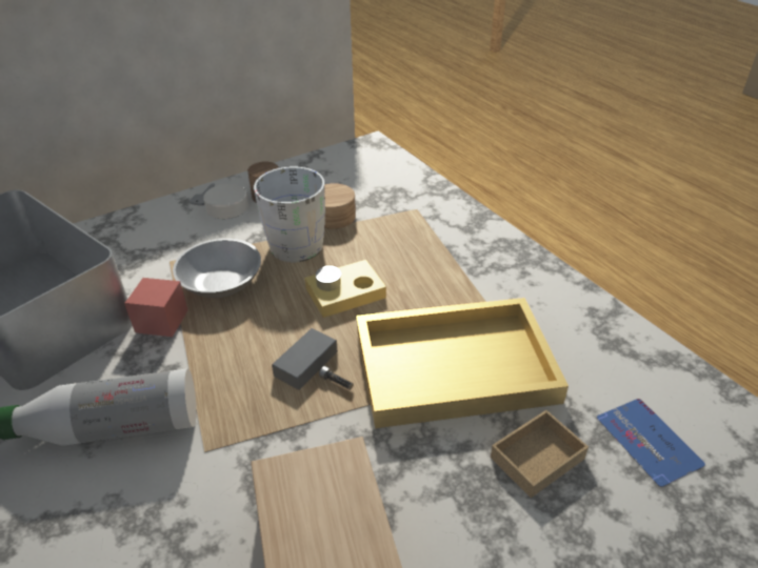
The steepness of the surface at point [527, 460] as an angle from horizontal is 0°.
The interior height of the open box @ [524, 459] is 1.6 centimeters.
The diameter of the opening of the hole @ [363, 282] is 2.4 centimeters.
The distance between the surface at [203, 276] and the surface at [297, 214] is 14.1 centimeters.
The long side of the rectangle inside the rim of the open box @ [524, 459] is 6.4 centimeters.
